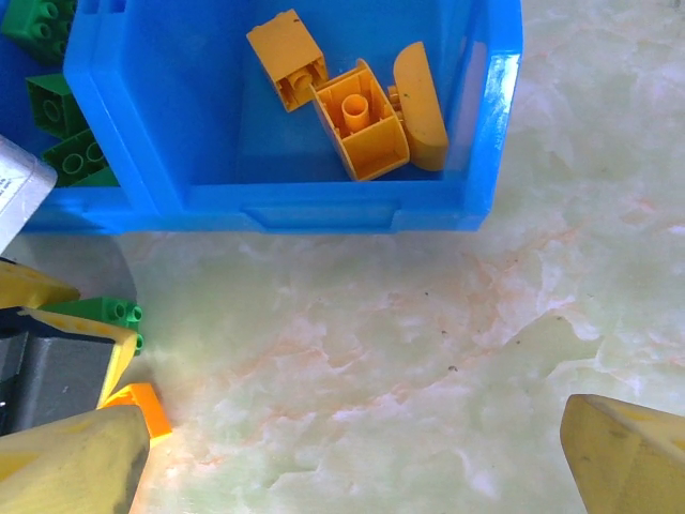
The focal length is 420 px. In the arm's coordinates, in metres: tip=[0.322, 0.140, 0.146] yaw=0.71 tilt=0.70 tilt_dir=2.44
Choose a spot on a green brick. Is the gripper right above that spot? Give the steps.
Green brick: pixel (39, 26)
Where the gripper would land: (386, 390)
Offset right in the image ≈ -0.210 m
Offset up in the image ≈ 0.227 m
Image right, in the arm's axes = (cos(yaw), sin(yaw)) = (cos(0.71), sin(0.71)) = (0.758, 0.652)
Image up, in the arm's axes = (-sin(yaw), cos(yaw)) = (-0.652, 0.758)
Move = offset right × image right + offset up × image up = -0.210 × (0.758, 0.652) + 0.227 × (-0.652, 0.758) = (-0.307, 0.035) m
Goal = tip + move = (0.322, 0.140) + (-0.307, 0.035) = (0.015, 0.175) m
Length of the move = √((-0.307)² + 0.035²) = 0.309 m
Lined up (within 0.02 m)? 0.309 ≥ 0.02, so no
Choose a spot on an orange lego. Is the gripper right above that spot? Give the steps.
Orange lego: pixel (291, 58)
Where the gripper would land: (386, 390)
Offset right in the image ≈ -0.043 m
Offset up in the image ≈ 0.180 m
Image right, in the arm's axes = (cos(yaw), sin(yaw)) = (cos(0.71), sin(0.71)) = (0.758, 0.652)
Image up, in the arm's axes = (-sin(yaw), cos(yaw)) = (-0.652, 0.758)
Move = offset right × image right + offset up × image up = -0.043 × (0.758, 0.652) + 0.180 × (-0.652, 0.758) = (-0.150, 0.108) m
Goal = tip + move = (0.322, 0.140) + (-0.150, 0.108) = (0.172, 0.248) m
Length of the move = √((-0.150)² + 0.108²) = 0.185 m
Lined up (within 0.02 m)? 0.185 ≥ 0.02, so no
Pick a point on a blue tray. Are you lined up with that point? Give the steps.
Blue tray: pixel (206, 150)
Where the gripper would land: (386, 390)
Offset right in the image ≈ -0.085 m
Offset up in the image ≈ 0.122 m
Image right, in the arm's axes = (cos(yaw), sin(yaw)) = (cos(0.71), sin(0.71)) = (0.758, 0.652)
Image up, in the arm's axes = (-sin(yaw), cos(yaw)) = (-0.652, 0.758)
Move = offset right × image right + offset up × image up = -0.085 × (0.758, 0.652) + 0.122 × (-0.652, 0.758) = (-0.144, 0.037) m
Goal = tip + move = (0.322, 0.140) + (-0.144, 0.037) = (0.178, 0.177) m
Length of the move = √((-0.144)² + 0.037²) = 0.149 m
Lined up (within 0.02 m)? 0.149 ≥ 0.02, so no
